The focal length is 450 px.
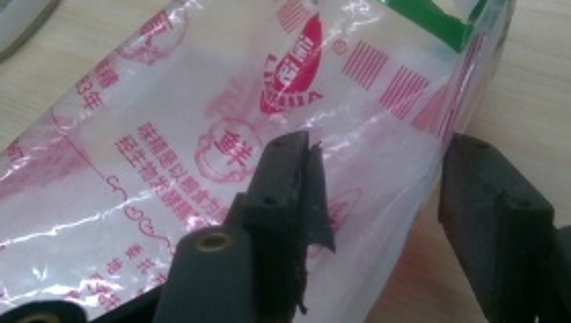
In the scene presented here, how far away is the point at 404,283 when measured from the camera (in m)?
0.132

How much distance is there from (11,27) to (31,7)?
0.015m

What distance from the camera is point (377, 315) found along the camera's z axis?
13.1 centimetres

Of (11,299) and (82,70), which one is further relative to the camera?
(82,70)

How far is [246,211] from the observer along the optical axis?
0.074m

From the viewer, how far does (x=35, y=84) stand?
0.766 feet

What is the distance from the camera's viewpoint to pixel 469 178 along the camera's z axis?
0.269ft

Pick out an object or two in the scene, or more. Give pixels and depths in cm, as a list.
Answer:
- pink-and-white plastic bag (209, 158): 15.1 cm

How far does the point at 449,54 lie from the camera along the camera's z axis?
0.116 meters

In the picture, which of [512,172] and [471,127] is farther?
[471,127]

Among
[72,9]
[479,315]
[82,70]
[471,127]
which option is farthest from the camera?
[72,9]

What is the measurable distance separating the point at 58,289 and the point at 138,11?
15.5 cm

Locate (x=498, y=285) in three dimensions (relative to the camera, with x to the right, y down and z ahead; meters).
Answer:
(0.035, 0.020, 0.071)

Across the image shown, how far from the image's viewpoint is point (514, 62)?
152 mm

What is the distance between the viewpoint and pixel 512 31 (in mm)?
158

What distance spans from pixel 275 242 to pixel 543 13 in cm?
14.7

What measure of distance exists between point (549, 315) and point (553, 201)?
75mm

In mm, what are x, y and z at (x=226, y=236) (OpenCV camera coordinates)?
(-9, 12, 71)
